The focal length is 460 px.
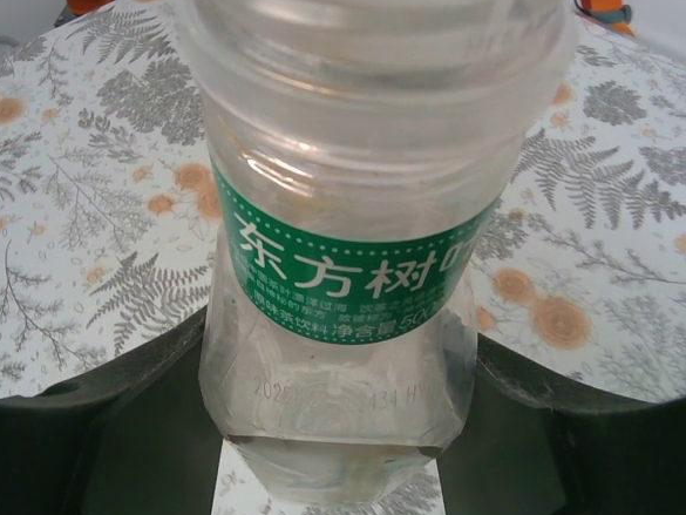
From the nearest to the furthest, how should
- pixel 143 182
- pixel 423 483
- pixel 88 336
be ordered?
pixel 423 483 < pixel 88 336 < pixel 143 182

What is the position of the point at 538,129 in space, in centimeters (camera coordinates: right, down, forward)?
(18.5, -12.1, 43.5)

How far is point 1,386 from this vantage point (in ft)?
1.077

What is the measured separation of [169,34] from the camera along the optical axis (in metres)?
0.535

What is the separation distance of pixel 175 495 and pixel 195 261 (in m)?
0.326

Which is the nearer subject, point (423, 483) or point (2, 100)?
point (423, 483)

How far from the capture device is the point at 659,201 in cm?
39.0

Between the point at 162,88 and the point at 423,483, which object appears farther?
the point at 162,88

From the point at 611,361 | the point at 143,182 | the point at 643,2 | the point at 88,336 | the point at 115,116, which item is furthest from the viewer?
the point at 643,2

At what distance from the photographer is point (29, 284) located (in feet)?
1.217

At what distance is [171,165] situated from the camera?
0.429 meters

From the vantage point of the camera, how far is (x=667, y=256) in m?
0.364

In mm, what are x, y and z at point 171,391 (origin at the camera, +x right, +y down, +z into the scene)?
(-27, 21, 73)

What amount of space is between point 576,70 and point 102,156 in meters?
0.487

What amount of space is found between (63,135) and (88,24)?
19.4 centimetres

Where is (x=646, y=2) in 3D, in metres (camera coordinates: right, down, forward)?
(0.336, -0.281, 0.506)

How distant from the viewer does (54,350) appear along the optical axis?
342mm

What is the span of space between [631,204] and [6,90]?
640 millimetres

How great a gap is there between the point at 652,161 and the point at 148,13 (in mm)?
581

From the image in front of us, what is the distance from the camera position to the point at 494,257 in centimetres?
36.9

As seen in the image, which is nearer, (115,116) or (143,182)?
(143,182)

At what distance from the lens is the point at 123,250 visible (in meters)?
0.384

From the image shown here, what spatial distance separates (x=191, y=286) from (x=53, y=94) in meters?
0.308
